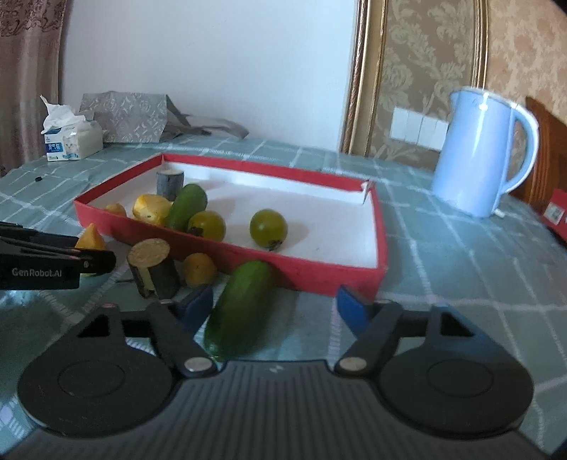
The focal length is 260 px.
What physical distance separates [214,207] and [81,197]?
0.528 feet

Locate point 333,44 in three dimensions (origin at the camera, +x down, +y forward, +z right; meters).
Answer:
(-0.530, 0.635, 0.171)

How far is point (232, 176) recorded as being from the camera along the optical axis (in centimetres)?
36.9

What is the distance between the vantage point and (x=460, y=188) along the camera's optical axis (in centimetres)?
39.3

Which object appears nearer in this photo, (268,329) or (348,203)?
(268,329)

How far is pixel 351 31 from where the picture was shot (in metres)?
0.605

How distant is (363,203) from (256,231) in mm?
172

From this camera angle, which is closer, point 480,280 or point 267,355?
point 267,355

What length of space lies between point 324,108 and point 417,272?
639mm

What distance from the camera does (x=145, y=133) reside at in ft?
1.747

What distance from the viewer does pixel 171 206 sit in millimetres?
249

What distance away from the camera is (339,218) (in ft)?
1.005

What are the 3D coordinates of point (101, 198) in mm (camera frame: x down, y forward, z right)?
(-31, 270, -210)

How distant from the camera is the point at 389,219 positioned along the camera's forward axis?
0.328 m

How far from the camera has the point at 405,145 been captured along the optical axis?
0.651 m

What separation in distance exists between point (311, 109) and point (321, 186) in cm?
49.5

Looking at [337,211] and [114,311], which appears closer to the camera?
[114,311]
